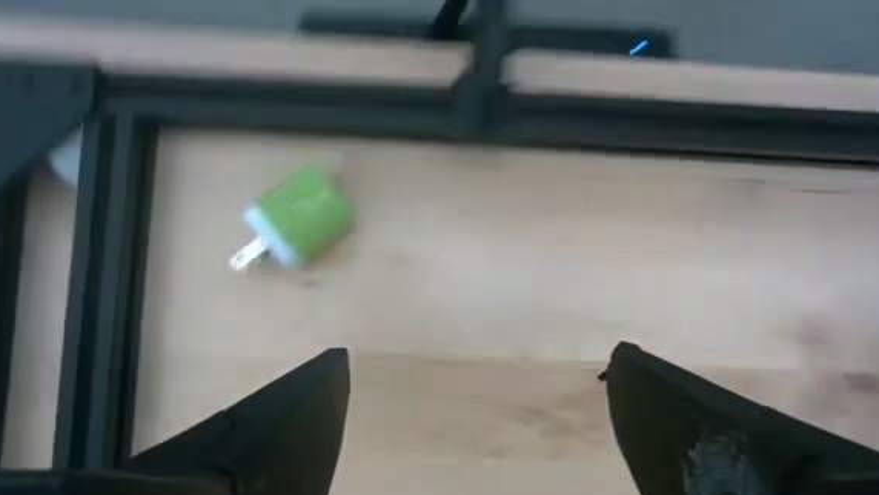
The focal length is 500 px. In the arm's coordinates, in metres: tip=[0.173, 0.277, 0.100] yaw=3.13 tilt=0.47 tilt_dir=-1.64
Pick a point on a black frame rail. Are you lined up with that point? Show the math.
Black frame rail: at (14, 105)
Where the gripper would land: (453, 356)
Error right in the image ≈ -0.190 m
Error up in the image ≈ 0.107 m
Image right, in the arm's axes = (cos(yaw), sin(yaw)) = (cos(3.13), sin(3.13)) = (-1.000, 0.012)
Image up, in the arm's axes = (-sin(yaw), cos(yaw)) = (-0.012, -1.000)
Move = error right × image right + error up × image up = -0.190 × (-1.000, 0.012) + 0.107 × (-0.012, -1.000) = (0.189, -0.109) m
Goal = tip + move = (0.173, 0.277) + (0.189, -0.109) = (0.362, 0.168) m
Length of the move = √(0.189² + (-0.109)²) = 0.218 m
Lined up (within 0.02 m)? 0.218 ≥ 0.02, so no
